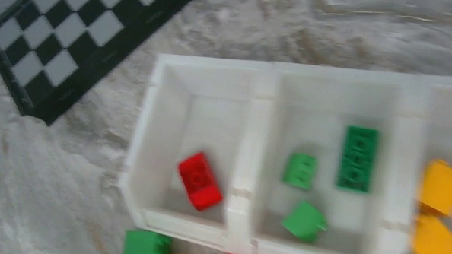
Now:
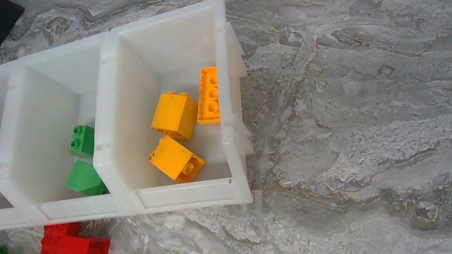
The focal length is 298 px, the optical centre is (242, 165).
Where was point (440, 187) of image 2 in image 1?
out of view
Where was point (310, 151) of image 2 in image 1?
out of view
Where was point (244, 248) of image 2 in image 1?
out of view
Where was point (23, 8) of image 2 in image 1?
out of view
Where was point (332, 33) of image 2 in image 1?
out of view
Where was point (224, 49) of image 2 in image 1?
out of view
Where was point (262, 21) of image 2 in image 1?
out of view
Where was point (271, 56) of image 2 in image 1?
out of view
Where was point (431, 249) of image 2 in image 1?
out of view
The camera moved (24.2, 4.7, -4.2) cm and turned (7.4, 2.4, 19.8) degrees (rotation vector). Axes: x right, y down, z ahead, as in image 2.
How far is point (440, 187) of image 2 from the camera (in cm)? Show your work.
Match in image 1: out of view, so can't triangulate
Depth ~ 24.9 cm
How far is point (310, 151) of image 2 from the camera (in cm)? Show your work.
Match in image 1: out of view, so can't triangulate
Depth ~ 28.8 cm
